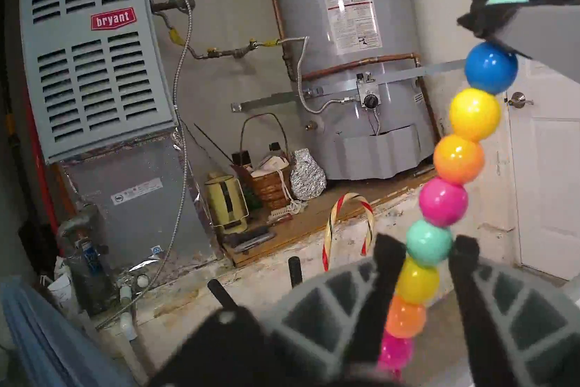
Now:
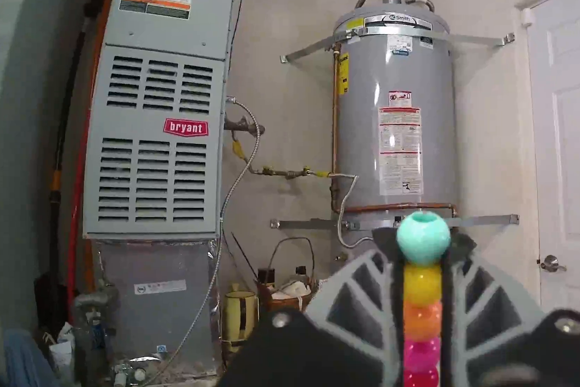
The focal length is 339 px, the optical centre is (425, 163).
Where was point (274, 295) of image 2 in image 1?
[253, 174]
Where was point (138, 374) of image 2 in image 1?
[141, 281]
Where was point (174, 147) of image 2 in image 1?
[107, 43]
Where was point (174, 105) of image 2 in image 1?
[96, 0]
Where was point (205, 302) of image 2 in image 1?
[185, 193]
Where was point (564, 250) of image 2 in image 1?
[530, 85]
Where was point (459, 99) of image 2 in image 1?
out of view
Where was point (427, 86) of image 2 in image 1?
out of view
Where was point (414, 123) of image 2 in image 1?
out of view
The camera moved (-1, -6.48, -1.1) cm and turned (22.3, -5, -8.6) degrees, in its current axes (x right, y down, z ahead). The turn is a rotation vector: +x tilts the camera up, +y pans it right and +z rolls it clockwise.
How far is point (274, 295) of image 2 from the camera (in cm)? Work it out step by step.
Same point in image 1: (253, 174)
Lens distortion: too large to triangulate
Depth ≈ 124.0 cm
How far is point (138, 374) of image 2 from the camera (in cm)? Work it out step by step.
Same point in image 1: (141, 281)
Lens distortion: too large to triangulate
Depth ≈ 82.7 cm
